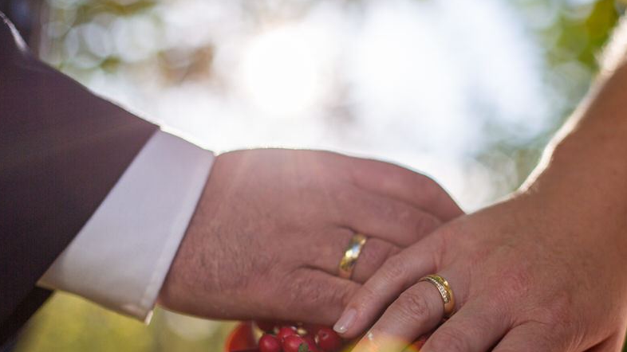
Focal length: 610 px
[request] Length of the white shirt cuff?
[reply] 10.3 centimetres
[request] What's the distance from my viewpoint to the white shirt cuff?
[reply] 33.4 centimetres
